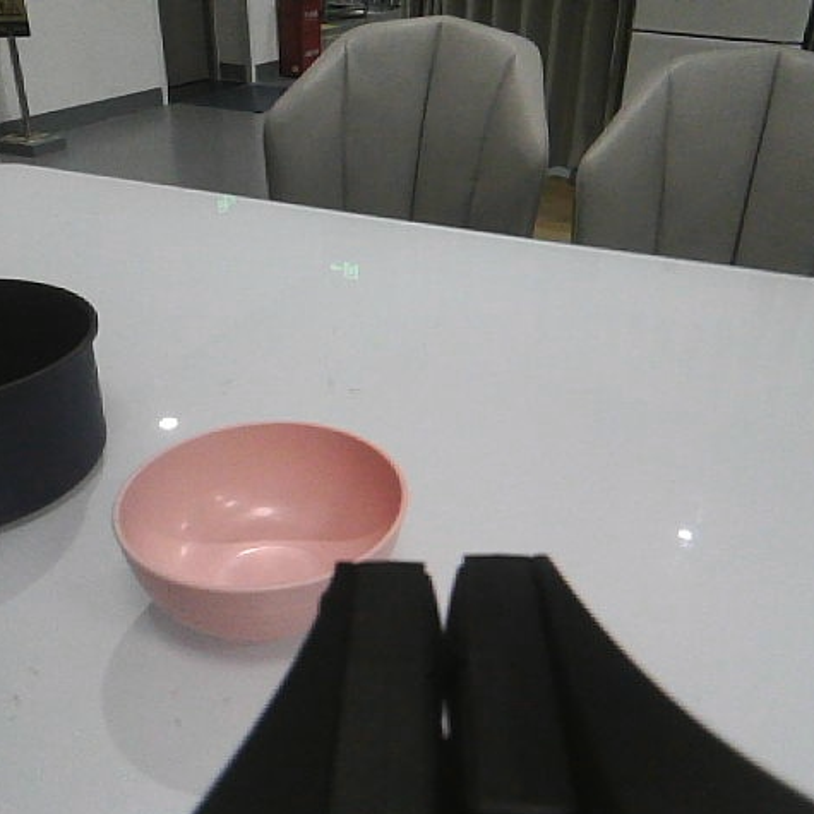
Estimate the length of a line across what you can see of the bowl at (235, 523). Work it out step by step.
Physical size ≈ 13.1 cm
Edge pixels: (159, 606), (351, 434)
Apparent size = √((351 - 159)² + (606 - 434)²) = 258 px
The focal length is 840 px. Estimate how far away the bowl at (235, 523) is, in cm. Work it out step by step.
Distance = focal length × physical size / apparent size = 840 × 13.1 / 258 = 42.7 cm
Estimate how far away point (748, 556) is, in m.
0.462
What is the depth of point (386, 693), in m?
0.083
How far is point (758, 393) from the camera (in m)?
0.624
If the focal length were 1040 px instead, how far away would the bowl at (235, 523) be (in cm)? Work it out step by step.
Distance = focal length × physical size / apparent size = 1040 × 13.1 / 258 = 52.8 cm
